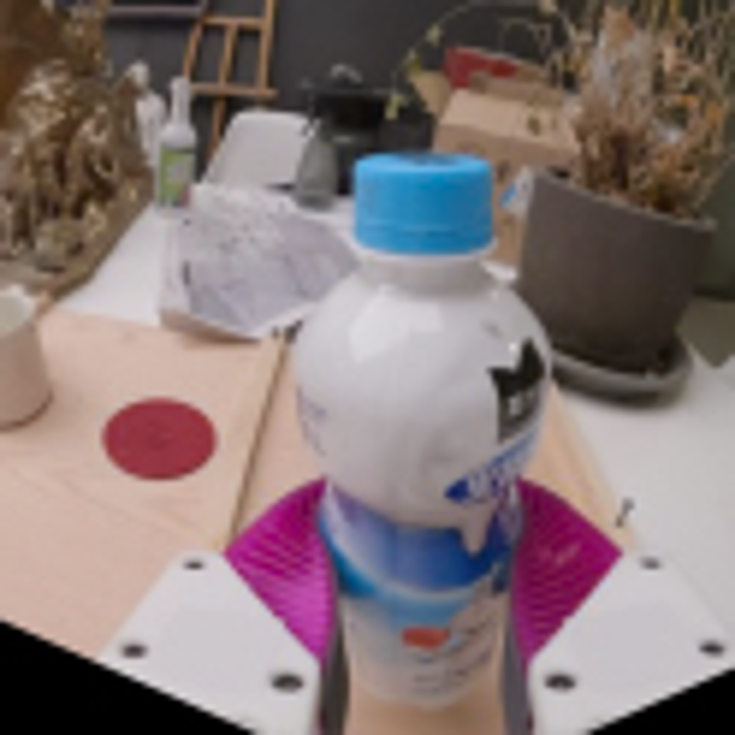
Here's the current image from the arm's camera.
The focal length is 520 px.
- Camera-to-small pale cup located at (x=2, y=358) range?
- 0.305 m
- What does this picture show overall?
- A gripper with soft ridged fingers is holding a plastic drink bottle over a cluttered table with a wooden board, papers and a potted plant.
- the big dark pot located at (x=613, y=275) further than 0.26 m from cam
- yes
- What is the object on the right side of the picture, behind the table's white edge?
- It is a grey pot on a saucer, holding a dried-looking plant.
- Order the point located at (x=163, y=441) and the blue cap located at (x=423, y=204) by distance to the camera: which is closest?
- the blue cap
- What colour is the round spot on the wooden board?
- Dark red
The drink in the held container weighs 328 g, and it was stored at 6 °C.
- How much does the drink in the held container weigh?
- 328 g
